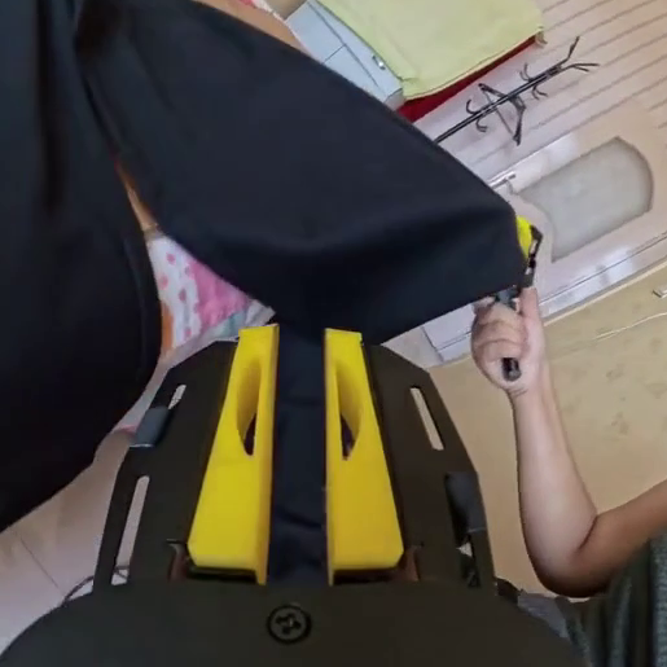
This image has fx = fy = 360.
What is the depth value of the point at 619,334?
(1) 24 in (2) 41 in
2
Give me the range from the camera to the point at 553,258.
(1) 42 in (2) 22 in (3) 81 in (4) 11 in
3
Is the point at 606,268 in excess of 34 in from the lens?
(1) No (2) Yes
2
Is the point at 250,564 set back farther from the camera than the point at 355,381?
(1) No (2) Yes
1
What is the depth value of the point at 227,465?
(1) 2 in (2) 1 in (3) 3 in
3
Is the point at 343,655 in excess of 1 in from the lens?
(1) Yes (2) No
1
